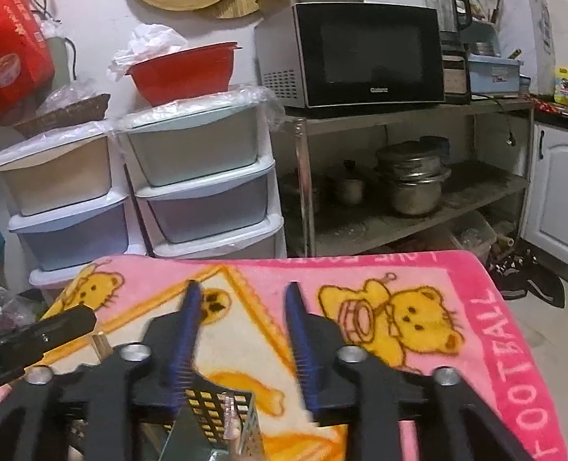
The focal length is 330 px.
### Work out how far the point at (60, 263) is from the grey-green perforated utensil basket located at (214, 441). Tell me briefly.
Approximately 676 millimetres.

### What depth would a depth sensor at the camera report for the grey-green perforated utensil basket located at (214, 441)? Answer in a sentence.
It's roughly 273 millimetres from the lens.

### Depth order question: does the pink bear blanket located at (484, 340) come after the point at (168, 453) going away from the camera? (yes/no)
yes

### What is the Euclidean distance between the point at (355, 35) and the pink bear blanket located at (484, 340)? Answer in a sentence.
My estimate is 679 millimetres.

